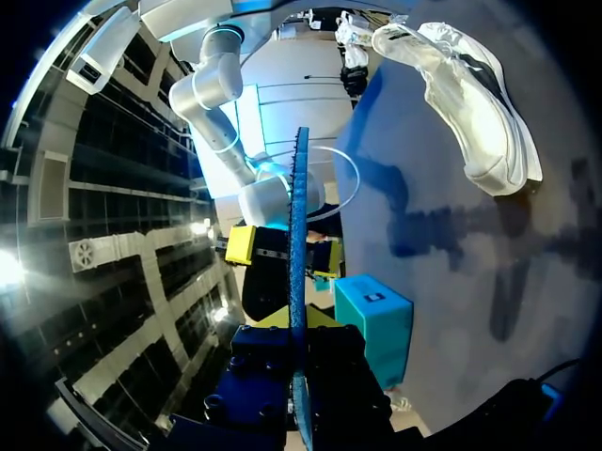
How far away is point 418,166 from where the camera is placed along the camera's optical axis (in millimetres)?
361

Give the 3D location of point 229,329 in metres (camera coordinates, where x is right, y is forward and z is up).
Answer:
(-2.276, 5.678, -3.257)

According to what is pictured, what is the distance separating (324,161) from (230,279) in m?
4.795

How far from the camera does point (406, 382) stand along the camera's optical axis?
0.401 meters

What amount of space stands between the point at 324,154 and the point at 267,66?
1458mm

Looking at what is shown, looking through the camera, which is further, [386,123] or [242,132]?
[242,132]

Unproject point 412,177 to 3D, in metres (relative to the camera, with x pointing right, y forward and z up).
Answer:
(0.258, 0.390, 0.121)

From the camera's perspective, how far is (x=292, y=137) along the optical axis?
2163 millimetres

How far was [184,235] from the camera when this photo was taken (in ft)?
14.671

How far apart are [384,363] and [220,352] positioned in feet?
20.480

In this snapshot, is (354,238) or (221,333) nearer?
(354,238)

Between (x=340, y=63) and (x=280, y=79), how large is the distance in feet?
2.796

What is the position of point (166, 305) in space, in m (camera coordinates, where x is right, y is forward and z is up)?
(-2.923, 3.455, -1.671)

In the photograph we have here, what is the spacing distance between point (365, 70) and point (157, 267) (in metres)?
4.939

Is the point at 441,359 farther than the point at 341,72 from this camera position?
No

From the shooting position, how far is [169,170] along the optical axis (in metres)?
3.956

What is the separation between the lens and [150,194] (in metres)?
3.342

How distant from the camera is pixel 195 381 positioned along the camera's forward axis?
344.3 cm

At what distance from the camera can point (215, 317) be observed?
5.162 meters

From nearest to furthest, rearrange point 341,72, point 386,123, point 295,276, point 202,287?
point 295,276 → point 386,123 → point 341,72 → point 202,287

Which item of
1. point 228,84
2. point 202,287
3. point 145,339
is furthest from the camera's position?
point 202,287

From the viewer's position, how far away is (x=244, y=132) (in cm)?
155.1

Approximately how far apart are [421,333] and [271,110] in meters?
2.478
